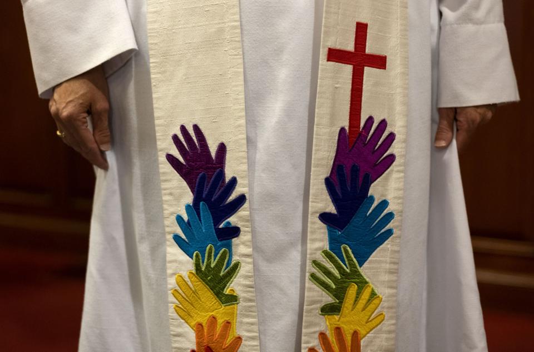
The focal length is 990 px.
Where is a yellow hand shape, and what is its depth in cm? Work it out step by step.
Position in the image: (202, 303)
Edge pixels: (173, 288), (235, 323)
Size in the image = √((235 - 173)² + (323 - 288)²) = 71 px
Actual size ≈ 9.7 cm
Distance from the camera = focal length · actual size / size in the image = 990 · 9.7 / 71 = 135.3 cm
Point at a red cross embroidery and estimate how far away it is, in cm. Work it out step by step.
Position in the image: (356, 73)
Edge pixels: (351, 144), (360, 22)
Size in the image = √((360 - 351)² + (144 - 22)²) = 122 px
Actual size ≈ 17.0 cm
Distance from the camera = focal length · actual size / size in the image = 990 · 17.0 / 122 = 138.0 cm
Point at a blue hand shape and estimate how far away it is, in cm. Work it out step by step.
Position in the image: (362, 231)
Edge pixels: (336, 255), (389, 204)
Size in the image = √((389 - 336)² + (255 - 204)²) = 74 px
Actual size ≈ 10.3 cm
Distance from the camera = focal length · actual size / size in the image = 990 · 10.3 / 74 = 137.8 cm
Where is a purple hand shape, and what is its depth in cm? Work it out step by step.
Position in the image: (364, 151)
Edge pixels: (330, 171), (394, 134)
Size in the image = √((394 - 330)² + (171 - 134)²) = 74 px
Actual size ≈ 10.4 cm
Distance from the camera = focal length · actual size / size in the image = 990 · 10.4 / 74 = 139.1 cm
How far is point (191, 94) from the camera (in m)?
1.351
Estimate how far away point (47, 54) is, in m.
1.362
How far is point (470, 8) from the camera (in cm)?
143.2
